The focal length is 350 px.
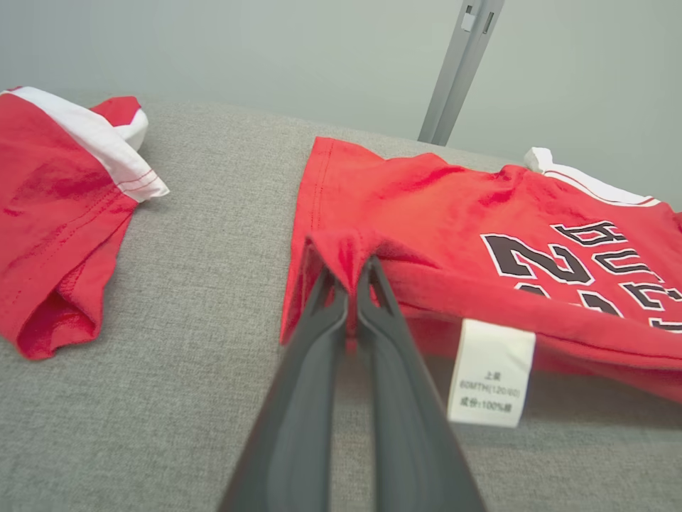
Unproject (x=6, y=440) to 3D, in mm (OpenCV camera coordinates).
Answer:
(-131, 72, 129)

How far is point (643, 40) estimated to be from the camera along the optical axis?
0.607 m

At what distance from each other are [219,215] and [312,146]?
119mm

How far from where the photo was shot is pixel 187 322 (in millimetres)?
175

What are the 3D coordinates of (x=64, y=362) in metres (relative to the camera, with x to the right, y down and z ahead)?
(-0.124, 0.048, 0.152)

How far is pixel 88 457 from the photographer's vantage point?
0.132m

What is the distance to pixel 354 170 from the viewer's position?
294 millimetres

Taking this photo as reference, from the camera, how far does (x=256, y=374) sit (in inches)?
6.49

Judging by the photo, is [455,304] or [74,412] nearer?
[455,304]

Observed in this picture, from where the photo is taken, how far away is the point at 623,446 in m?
0.172

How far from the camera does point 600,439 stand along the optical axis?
17.2 cm

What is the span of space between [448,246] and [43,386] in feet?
0.786

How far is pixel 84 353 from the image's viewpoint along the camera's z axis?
15.6cm

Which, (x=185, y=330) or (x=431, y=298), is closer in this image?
(x=431, y=298)

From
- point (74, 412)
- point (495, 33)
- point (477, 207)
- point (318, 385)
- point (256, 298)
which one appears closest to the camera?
point (318, 385)

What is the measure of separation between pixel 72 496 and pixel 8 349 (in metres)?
0.074

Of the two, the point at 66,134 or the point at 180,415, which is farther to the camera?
the point at 66,134

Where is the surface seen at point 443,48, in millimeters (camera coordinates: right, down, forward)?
(191, -386, 622)

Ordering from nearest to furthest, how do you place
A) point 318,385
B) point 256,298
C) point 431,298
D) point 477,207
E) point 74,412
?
1. point 318,385
2. point 431,298
3. point 74,412
4. point 256,298
5. point 477,207

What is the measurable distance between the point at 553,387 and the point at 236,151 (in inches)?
11.46

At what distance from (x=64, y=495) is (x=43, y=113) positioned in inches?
7.61

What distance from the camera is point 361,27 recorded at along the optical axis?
0.600 metres

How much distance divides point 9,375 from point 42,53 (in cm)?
78.4
